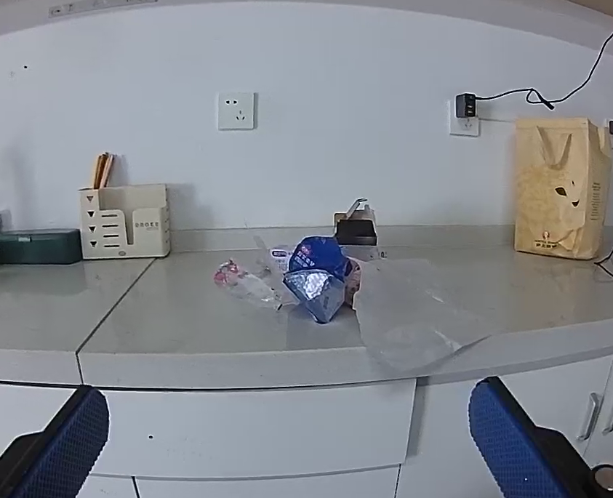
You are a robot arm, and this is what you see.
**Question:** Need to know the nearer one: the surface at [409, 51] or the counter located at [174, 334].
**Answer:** The counter located at [174, 334] is nearer the lens.

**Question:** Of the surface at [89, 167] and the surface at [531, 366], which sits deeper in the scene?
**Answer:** I'd go with the surface at [89, 167].

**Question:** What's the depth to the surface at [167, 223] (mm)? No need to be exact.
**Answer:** The camera is 1020 millimeters from the surface at [167, 223].

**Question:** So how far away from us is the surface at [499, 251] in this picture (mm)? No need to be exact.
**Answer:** Depth: 1083 millimeters.

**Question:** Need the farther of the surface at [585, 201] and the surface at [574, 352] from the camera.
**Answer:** The surface at [585, 201] is the farther one.

